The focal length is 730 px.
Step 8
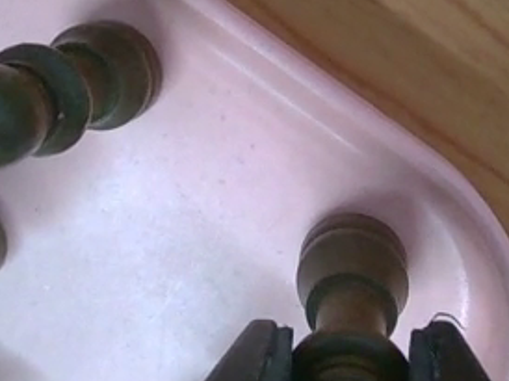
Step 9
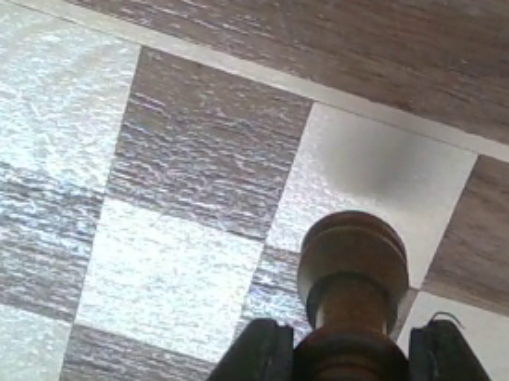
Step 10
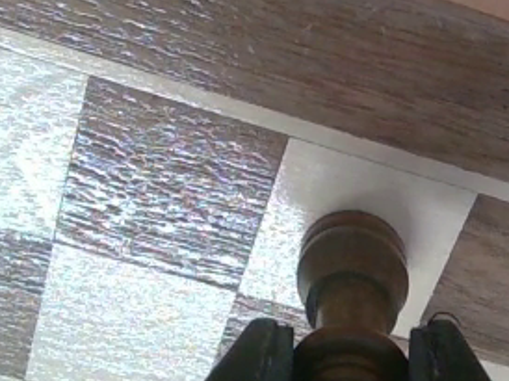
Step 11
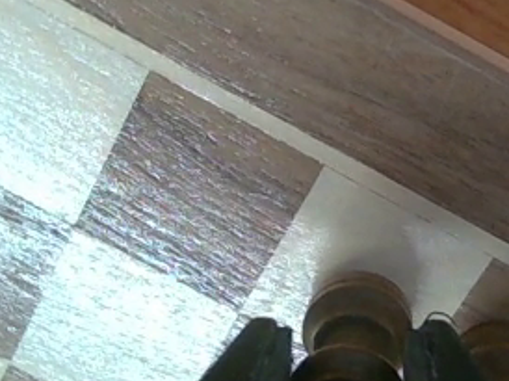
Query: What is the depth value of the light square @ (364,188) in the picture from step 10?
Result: 0.113 meters.
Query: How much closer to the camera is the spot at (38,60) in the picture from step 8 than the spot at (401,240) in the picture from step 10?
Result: 0.024 meters.
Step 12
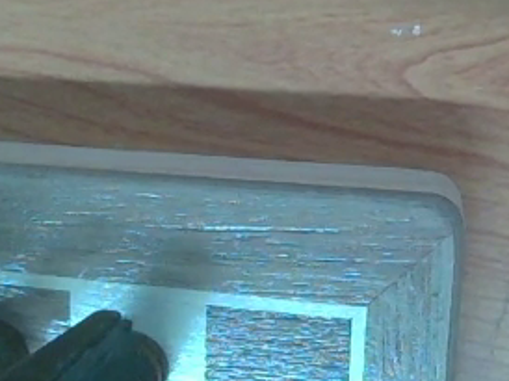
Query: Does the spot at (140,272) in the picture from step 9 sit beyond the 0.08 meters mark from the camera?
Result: Yep.
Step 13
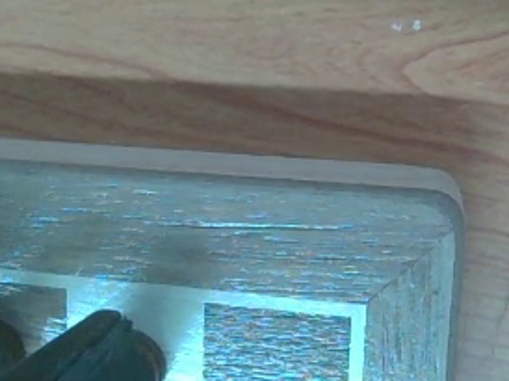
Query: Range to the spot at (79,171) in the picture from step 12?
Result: 0.160 meters.
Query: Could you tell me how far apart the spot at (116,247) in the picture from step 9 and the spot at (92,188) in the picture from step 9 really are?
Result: 0.013 meters.
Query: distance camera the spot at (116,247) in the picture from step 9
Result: 0.143 meters.
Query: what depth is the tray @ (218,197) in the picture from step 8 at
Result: 0.122 meters.
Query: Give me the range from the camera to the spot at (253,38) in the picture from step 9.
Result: 0.122 meters.
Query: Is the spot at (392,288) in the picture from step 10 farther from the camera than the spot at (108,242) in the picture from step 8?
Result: Nope.
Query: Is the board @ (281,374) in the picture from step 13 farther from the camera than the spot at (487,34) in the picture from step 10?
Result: Yep.
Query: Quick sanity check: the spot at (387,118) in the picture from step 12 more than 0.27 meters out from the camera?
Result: Nope.
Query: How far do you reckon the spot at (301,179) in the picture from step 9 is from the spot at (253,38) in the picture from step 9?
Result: 0.027 meters.
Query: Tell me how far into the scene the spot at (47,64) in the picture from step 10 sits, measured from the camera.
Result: 0.109 meters.
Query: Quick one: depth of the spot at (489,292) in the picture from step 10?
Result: 0.119 meters.
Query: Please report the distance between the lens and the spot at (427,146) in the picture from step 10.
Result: 0.108 meters.
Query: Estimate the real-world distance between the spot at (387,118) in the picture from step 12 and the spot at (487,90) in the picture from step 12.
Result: 0.024 meters.
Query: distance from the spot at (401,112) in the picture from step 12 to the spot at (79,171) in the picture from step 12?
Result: 0.072 meters.
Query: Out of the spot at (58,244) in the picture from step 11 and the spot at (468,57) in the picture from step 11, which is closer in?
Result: The spot at (468,57) in the picture from step 11.
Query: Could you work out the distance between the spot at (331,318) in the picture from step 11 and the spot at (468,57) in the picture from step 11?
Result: 0.044 meters.
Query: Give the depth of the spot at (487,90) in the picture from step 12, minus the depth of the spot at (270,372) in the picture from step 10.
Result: 0.083 meters.
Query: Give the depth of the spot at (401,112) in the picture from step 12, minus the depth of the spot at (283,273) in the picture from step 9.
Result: 0.023 meters.
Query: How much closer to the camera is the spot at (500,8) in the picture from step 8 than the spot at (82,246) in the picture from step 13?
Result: 0.060 meters.
